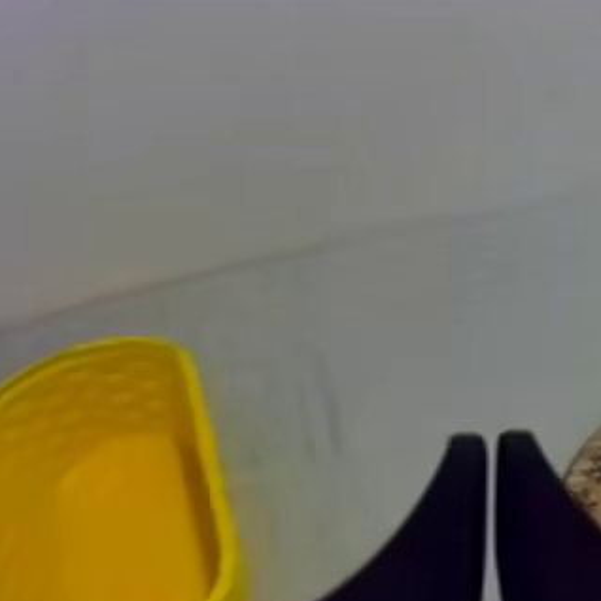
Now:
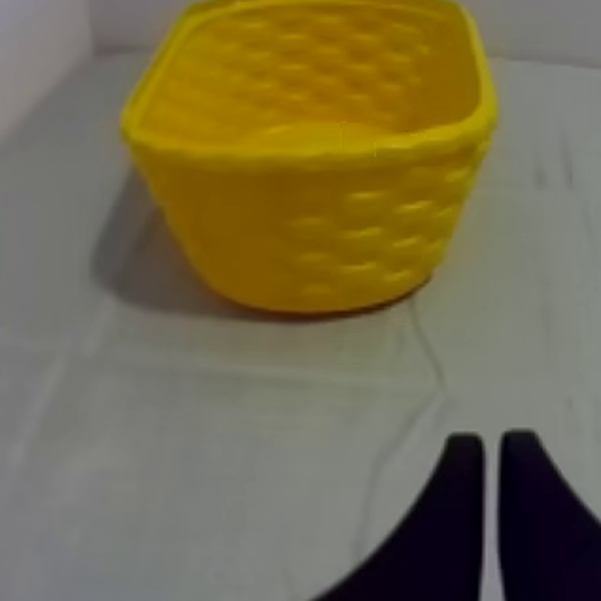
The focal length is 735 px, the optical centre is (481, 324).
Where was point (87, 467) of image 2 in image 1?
out of view
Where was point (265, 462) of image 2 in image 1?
out of view
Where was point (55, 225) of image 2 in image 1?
out of view
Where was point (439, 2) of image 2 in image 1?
[164, 345]
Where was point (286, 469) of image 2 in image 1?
out of view
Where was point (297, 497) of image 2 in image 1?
out of view
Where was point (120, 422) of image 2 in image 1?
out of view
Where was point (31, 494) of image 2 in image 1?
out of view
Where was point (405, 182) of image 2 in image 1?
out of view
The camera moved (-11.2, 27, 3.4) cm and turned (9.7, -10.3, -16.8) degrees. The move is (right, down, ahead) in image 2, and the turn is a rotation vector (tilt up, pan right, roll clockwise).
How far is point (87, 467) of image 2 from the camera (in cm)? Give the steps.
In image 1: out of view, so can't triangulate
Estimated depth ≈ 32.3 cm
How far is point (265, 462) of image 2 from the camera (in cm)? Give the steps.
In image 1: out of view, so can't triangulate
Estimated depth ≈ 33.6 cm
